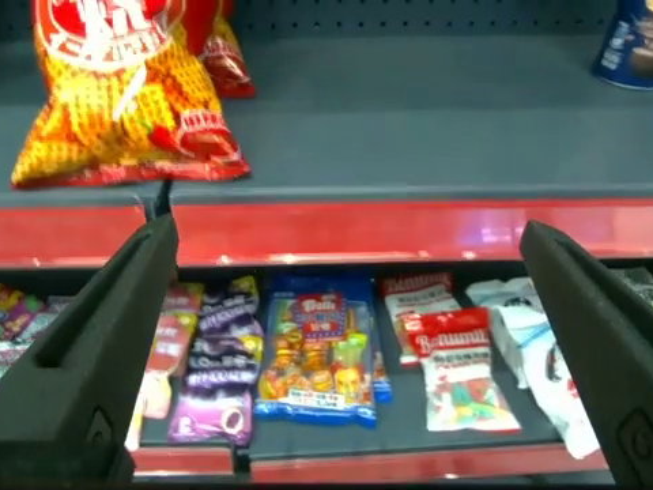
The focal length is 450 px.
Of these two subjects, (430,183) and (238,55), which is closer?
(430,183)

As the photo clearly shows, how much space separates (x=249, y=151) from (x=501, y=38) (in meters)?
0.29

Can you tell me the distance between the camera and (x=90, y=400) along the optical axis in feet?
0.24

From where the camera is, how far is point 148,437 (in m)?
0.49

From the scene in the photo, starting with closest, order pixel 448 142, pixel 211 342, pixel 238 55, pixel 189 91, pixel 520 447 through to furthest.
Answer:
pixel 189 91 < pixel 448 142 < pixel 238 55 < pixel 520 447 < pixel 211 342

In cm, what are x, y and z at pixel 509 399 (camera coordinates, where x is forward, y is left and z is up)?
(53.2, -21.7, -18.4)

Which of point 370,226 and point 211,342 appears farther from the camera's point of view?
point 211,342

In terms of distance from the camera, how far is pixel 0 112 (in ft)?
1.05

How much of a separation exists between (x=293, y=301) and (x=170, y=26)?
1.275ft

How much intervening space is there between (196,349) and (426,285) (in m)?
0.32

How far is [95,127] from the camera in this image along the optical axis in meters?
0.23

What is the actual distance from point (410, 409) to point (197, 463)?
0.25 metres

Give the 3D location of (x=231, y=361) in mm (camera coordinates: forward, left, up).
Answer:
(543, 115, -142)

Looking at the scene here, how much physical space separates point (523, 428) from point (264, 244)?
1.380 ft

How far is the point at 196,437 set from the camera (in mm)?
484

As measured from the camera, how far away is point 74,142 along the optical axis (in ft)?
0.76

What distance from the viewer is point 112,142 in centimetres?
23.8

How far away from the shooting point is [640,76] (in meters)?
0.35

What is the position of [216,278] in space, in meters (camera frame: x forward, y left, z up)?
(0.632, 0.155, -0.048)

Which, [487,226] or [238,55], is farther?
[238,55]

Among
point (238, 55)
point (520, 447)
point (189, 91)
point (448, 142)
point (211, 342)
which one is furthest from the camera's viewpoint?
point (211, 342)

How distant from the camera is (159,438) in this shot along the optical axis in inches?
19.28

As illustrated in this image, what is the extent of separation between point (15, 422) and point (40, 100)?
344mm
